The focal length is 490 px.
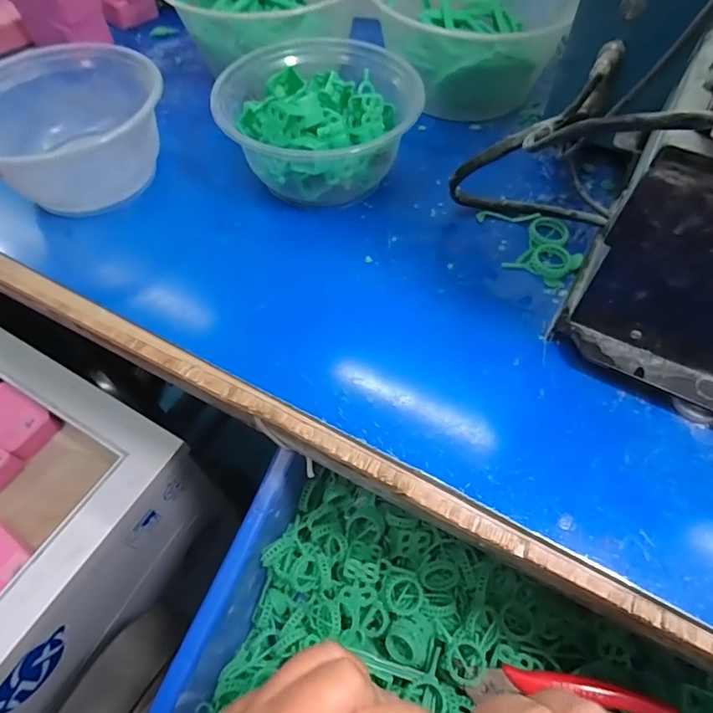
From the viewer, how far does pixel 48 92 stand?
13.99 inches

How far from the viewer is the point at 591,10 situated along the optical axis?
0.293m

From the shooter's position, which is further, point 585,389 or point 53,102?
point 53,102

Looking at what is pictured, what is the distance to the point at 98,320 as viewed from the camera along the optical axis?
0.295m

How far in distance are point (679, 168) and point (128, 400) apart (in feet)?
3.214

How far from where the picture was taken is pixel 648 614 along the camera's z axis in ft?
0.687

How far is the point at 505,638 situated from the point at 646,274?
0.238 meters

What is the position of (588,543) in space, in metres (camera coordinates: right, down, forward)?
(0.106, 0.085, 0.221)

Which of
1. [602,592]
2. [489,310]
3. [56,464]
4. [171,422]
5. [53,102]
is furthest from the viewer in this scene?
[171,422]

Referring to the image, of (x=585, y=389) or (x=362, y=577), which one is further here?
(x=362, y=577)

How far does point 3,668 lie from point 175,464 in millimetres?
172

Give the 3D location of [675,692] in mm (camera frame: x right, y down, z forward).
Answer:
(191, 201, 290)

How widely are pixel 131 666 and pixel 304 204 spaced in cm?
34.8

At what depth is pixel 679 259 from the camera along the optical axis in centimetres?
20.6

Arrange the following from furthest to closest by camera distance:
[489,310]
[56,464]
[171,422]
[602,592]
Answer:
[171,422], [56,464], [489,310], [602,592]

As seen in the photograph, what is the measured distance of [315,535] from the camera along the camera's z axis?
344mm

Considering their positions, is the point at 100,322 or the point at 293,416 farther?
the point at 100,322

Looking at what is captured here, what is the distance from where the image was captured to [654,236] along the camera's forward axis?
7.95 inches

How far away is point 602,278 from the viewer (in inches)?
9.33

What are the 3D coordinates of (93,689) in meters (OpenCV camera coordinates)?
(-0.181, 0.229, 0.334)

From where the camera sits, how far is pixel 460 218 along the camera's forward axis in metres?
0.336

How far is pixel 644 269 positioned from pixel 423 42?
0.852 feet

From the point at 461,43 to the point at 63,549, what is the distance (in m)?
0.477
